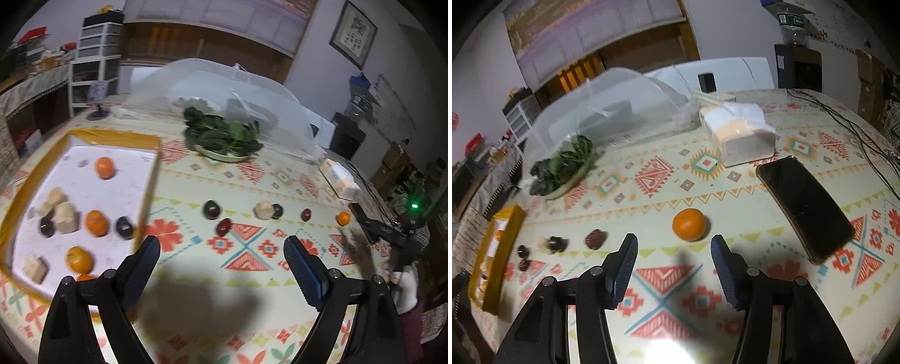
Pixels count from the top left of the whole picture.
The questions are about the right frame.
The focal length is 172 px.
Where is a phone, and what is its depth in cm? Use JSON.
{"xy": [806, 209], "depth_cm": 15.7}
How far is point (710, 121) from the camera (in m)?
0.269
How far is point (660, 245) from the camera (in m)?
0.198
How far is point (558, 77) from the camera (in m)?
1.113
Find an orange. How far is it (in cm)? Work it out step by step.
Location: (689, 224)
Edges: (672, 224), (705, 224)
Apparent size = 705 - 672 = 33 px
Real size ~ 3.6 cm
Depth = focal length * real size / apparent size = 172 * 3.6 / 33 = 18.8 cm
